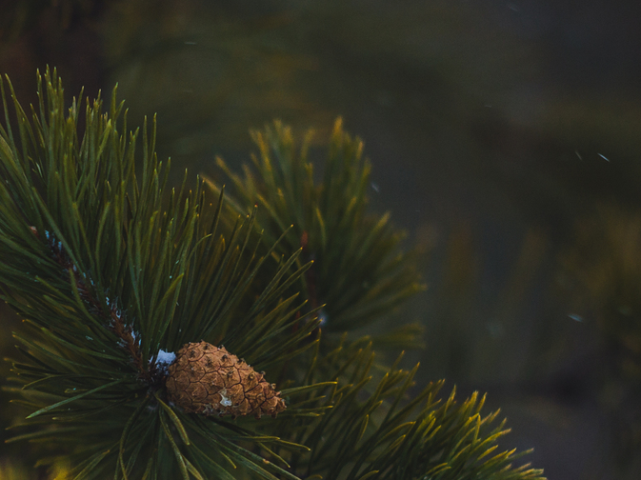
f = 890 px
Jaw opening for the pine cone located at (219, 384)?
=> ~0.8 inches
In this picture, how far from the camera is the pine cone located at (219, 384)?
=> ~11.8 inches
